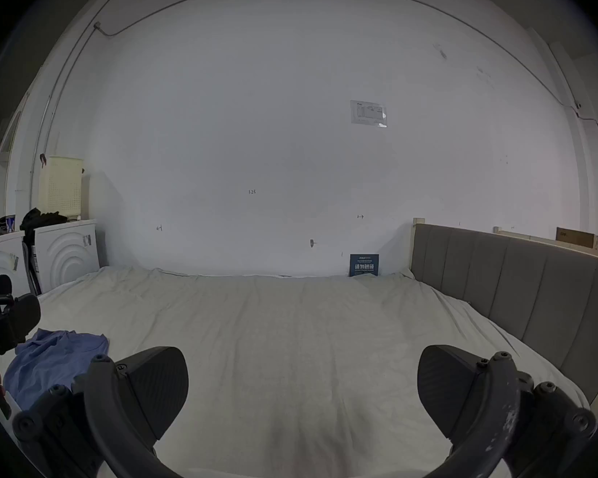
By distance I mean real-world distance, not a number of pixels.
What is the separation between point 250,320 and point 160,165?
1.167 meters

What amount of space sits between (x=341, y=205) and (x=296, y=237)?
0.312m

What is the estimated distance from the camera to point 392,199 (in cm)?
112.2

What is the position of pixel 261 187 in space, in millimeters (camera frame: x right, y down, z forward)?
(-210, -287, 1119)

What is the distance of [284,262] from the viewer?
116.5cm

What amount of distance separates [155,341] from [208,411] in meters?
0.287

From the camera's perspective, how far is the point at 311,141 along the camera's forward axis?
3.565 ft

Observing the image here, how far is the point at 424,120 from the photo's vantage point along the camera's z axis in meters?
1.049

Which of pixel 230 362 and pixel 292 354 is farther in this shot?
pixel 292 354

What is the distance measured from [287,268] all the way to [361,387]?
2.852 ft

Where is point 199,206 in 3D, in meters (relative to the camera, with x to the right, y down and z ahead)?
(-0.596, -0.195, 1.131)

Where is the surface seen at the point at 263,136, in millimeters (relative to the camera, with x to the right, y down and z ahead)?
(-207, -586, 1083)

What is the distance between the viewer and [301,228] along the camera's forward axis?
3.756ft

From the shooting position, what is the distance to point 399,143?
1078 millimetres

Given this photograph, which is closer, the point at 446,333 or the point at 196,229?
the point at 446,333

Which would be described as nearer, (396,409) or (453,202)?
(396,409)

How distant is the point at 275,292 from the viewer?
2.851 feet

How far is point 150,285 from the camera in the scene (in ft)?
2.705

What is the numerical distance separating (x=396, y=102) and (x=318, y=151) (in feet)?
2.118

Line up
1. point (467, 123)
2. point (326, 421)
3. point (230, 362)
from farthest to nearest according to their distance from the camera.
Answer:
point (467, 123) → point (230, 362) → point (326, 421)

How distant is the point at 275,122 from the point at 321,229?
0.681m

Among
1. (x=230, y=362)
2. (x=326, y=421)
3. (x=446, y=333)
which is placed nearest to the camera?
(x=326, y=421)

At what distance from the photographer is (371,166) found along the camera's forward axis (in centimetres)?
110.0
